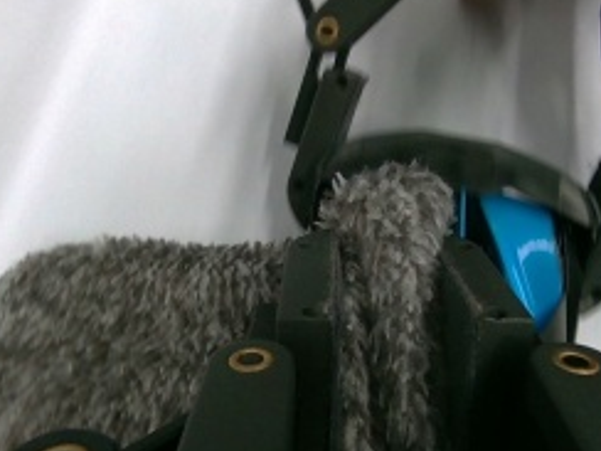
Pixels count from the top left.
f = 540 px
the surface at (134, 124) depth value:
16.3 centimeters
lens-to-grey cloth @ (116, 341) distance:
9.5 centimeters
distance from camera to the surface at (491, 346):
6.9 centimeters
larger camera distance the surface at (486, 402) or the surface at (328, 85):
the surface at (328, 85)
